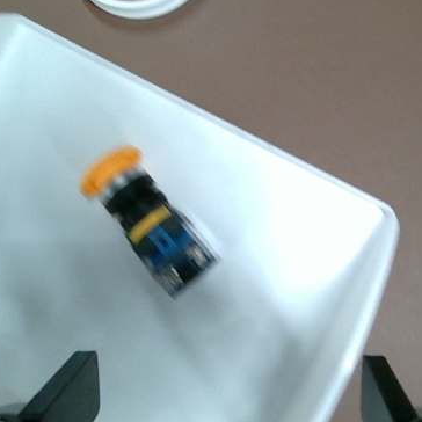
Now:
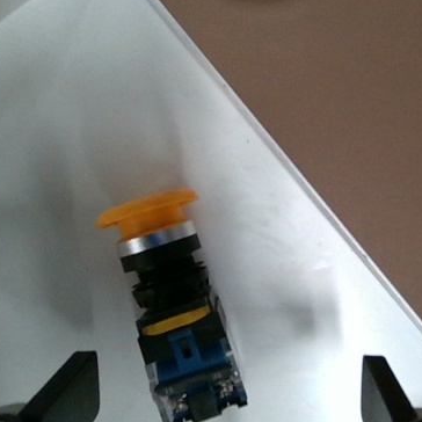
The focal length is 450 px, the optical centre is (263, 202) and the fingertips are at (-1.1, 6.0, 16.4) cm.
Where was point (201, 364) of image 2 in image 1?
[176, 247]
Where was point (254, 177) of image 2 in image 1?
[178, 128]
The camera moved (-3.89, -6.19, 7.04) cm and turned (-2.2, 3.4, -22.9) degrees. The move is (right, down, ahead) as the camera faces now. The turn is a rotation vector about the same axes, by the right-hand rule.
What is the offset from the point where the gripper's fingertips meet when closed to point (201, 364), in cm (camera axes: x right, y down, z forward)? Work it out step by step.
In image 1: (176, 247)
Lens distortion: small
With the camera's turn undone = (176, 247) rotated by (2.2, -3.4, 22.9) degrees = (141, 187)
Disparity in y = 187 − 364 = -177 px
Pixels from centre = 187 − 202 = -15 px
Depth = (focal length × move down − pixels from centre × move ahead) ÷ disparity = (450 × (-6.19) − (-15) × 7.04) ÷ (-177) = (-2785.5 − (-105.6)) ÷ (-177) = -2679.9 ÷ (-177) = 15.1 cm
Right of the camera = (x − centre x) × depth ÷ focal length = (201 − 263) × 15.1 ÷ 450 = -2.1 cm
Down from the camera = (y − centre y) × depth ÷ focal length = (364 − 202) × 15.1 ÷ 450 = 5.4 cm
From the fingertips = (right, down, depth) − fingertips = (-2.1, 5.4, 15.1) − (-1.1, 6.0, 16.4) = (-1.0, -0.6, -1.3) cm
Between the fingers? yes
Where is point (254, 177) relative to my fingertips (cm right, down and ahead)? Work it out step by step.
In image 1: (178, 128)
Lens distortion: small
With the camera's turn undone = (178, 128) rotated by (2.2, -3.4, 22.9) degrees = (190, 76)
Disparity in y = 76 − 177 = -101 px
Pixels from centre = 76 − 202 = -126 px
Depth = (focal length × move down − pixels from centre × move ahead) ÷ disparity = (450 × (-6.19) − (-126) × 7.04) ÷ (-101) = (-2785.5 − (-887.04)) ÷ (-101) = -1898.46 ÷ (-101) = 18.8 cm
Right of the camera = (x − centre x) × depth ÷ focal length = (254 − 263) × 18.8 ÷ 450 = -0.4 cm
Down from the camera = (y − centre y) × depth ÷ focal length = (177 − 202) × 18.8 ÷ 450 = -1.0 cm
From the fingertips = (right, down, depth) − fingertips = (-0.4, -1.0, 18.8) − (-1.1, 6.0, 16.4) = (0.7, -7.0, 2.4) cm
Between the fingers? no
